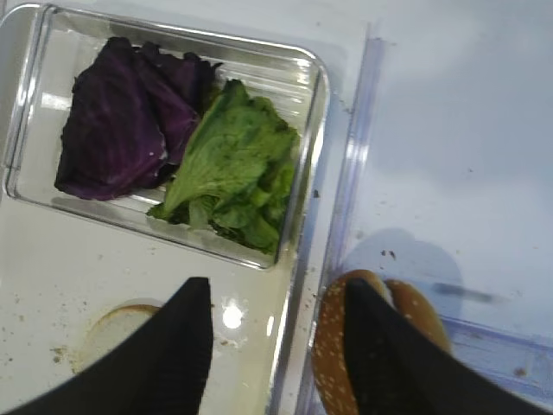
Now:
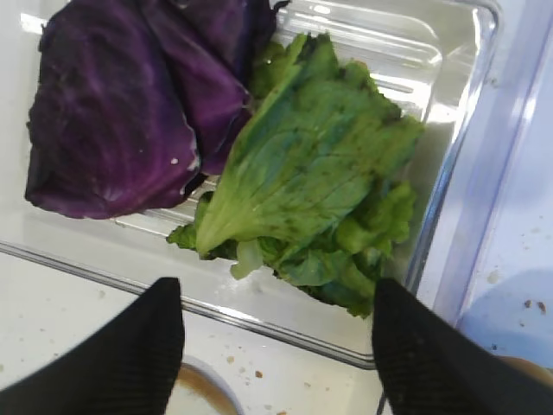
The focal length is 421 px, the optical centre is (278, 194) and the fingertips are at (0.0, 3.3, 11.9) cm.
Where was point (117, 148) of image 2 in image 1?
[118, 146]
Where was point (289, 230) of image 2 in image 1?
[219, 191]
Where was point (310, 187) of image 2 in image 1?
[232, 167]
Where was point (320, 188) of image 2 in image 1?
[238, 167]
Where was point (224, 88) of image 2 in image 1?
[181, 110]
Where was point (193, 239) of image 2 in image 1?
[164, 211]
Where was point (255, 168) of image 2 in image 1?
[200, 157]
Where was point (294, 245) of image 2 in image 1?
[221, 199]
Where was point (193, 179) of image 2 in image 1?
[162, 166]
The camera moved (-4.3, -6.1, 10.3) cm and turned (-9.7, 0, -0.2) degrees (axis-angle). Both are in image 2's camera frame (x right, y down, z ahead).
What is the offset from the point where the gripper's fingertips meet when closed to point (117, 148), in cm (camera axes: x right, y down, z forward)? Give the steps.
In image 1: (118, 146)
Lens distortion: small
Corrected for the turn = (118, 146) rotated by (9.7, 0, 0.2) degrees = (113, 71)
Shift in y = 71 - 148 = -77 px
Pixels from centre = 71 - 194 = -123 px
Depth = (focal length * move down - pixels from centre * move ahead) / shift = (421 * (-6.1) - (-123) * 10.3) / (-77) = (-2568.1 - (-1266.9)) / (-77) = -1301.2 / (-77) = 16.9 cm
Right of the camera = (x - centre x) * depth / focal length = (117 - 278) * 16.9 / 421 = -6.5 cm
Down from the camera = (y - centre y) * depth / focal length = (148 - 194) * 16.9 / 421 = -1.8 cm
From the fingertips = (right, down, depth) - fingertips = (-6.5, -1.8, 16.9) - (0.0, 3.3, 11.9) = (-6.5, -5.1, 5.0) cm
Would closing now pinch that exact spot? no
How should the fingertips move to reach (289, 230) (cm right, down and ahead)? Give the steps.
In image 1: (219, 191)
Lens distortion: small
Corrected for the turn = (219, 191) rotated by (9.7, 0, 0.2) degrees = (218, 119)
Shift in y = 119 - 230 = -111 px
Pixels from centre = 119 - 194 = -75 px
Depth = (focal length * move down - pixels from centre * move ahead) / shift = (421 * (-6.1) - (-75) * 10.3) / (-111) = (-2568.1 - (-772.5)) / (-111) = -1795.6 / (-111) = 16.2 cm
Right of the camera = (x - centre x) * depth / focal length = (289 - 278) * 16.2 / 421 = 0.4 cm
Down from the camera = (y - centre y) * depth / focal length = (230 - 194) * 16.2 / 421 = 1.4 cm
From the fingertips = (right, down, depth) - fingertips = (0.4, 1.4, 16.2) - (0.0, 3.3, 11.9) = (0.4, -1.9, 4.3) cm
Would closing now pinch that exact spot? no
